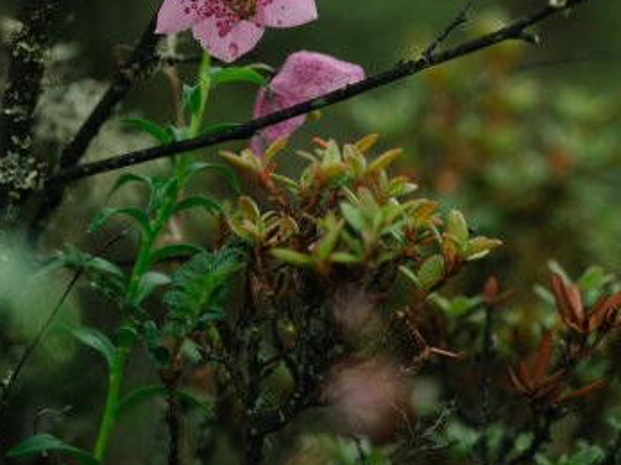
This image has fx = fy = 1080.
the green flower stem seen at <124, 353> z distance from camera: 489 mm
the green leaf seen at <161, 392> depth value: 512 mm
